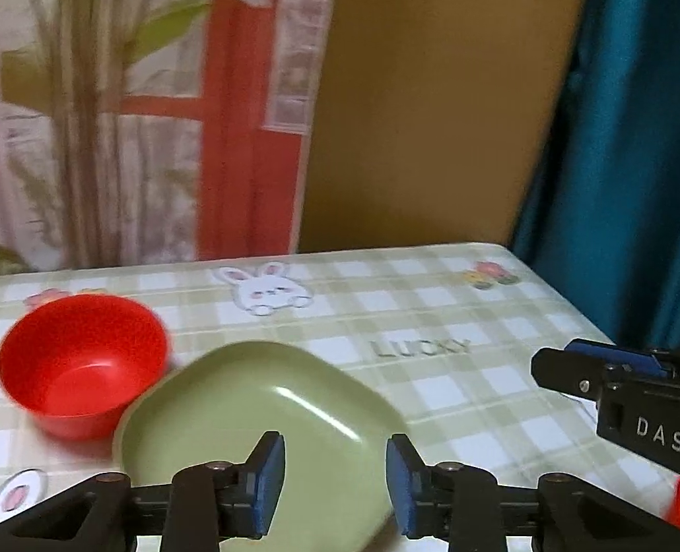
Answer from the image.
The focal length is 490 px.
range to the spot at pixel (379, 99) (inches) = 19.8
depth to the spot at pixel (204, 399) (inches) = 12.1
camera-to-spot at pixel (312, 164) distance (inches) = 20.2
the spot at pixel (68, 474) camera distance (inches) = 10.1
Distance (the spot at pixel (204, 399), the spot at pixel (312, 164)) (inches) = 11.5
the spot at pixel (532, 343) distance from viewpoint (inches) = 18.0
